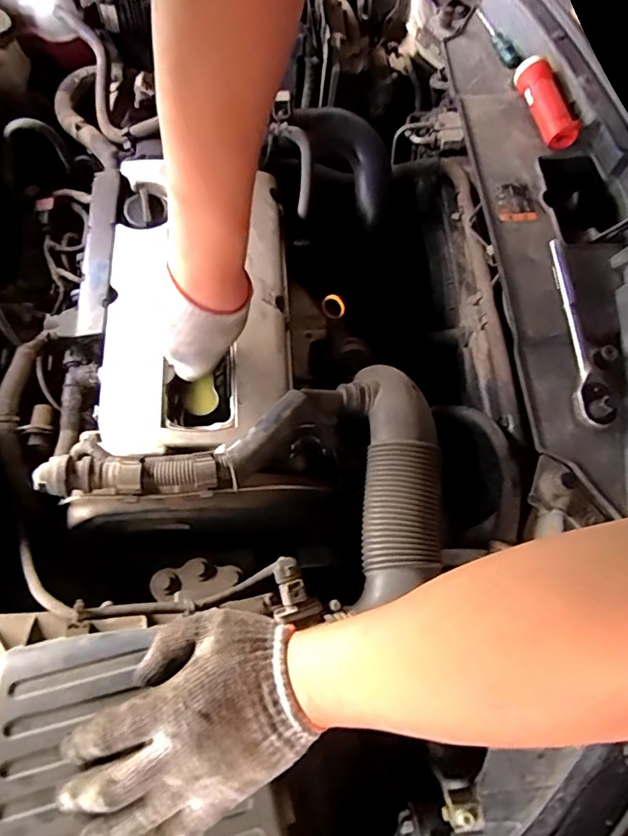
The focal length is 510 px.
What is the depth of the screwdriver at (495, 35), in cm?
75.0
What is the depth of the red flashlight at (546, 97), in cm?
66.9
